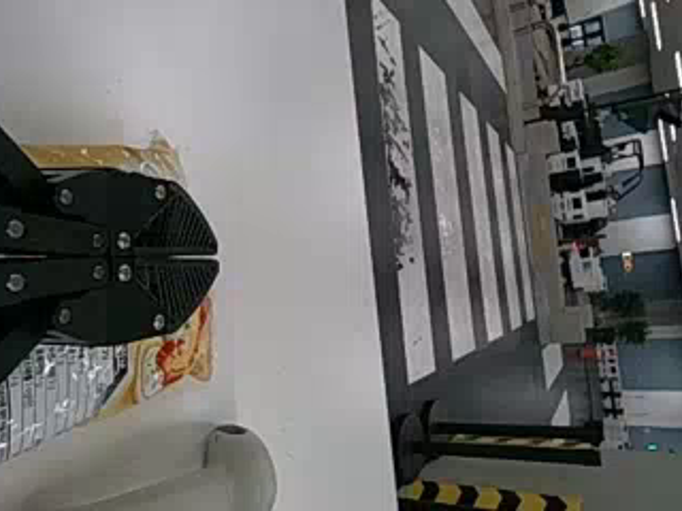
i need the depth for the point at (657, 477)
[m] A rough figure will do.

2.1 metres

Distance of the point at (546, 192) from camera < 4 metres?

no

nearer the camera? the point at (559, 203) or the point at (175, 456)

the point at (175, 456)

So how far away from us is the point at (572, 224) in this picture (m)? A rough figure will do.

9.1 metres

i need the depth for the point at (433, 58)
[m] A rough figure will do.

3.6 metres

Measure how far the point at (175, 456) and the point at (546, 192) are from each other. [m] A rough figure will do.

7.8 metres

